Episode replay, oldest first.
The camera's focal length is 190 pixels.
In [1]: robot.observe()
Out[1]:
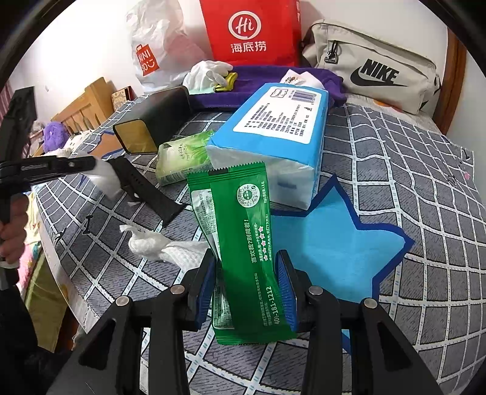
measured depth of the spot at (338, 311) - 6.1 cm
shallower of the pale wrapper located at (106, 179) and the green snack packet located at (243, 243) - the green snack packet
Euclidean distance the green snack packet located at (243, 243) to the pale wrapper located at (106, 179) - 20.4 cm
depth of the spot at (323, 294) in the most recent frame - 7.3 cm
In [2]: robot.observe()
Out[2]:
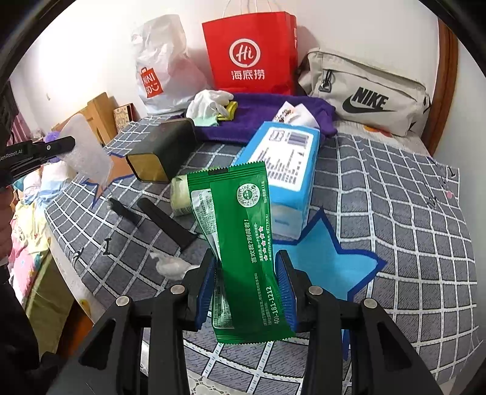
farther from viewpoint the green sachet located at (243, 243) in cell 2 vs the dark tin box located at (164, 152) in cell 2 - the dark tin box
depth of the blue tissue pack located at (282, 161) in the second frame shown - 20.0 cm
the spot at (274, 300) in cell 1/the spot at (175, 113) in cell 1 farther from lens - the spot at (175, 113) in cell 1
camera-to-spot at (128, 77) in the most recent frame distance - 59.0 cm
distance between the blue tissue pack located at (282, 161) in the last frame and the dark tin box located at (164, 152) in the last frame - 17.8 cm
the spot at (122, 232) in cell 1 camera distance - 16.9 cm
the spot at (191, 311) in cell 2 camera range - 6.7 cm
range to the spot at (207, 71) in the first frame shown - 28.4 cm
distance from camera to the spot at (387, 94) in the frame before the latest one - 27.4 cm
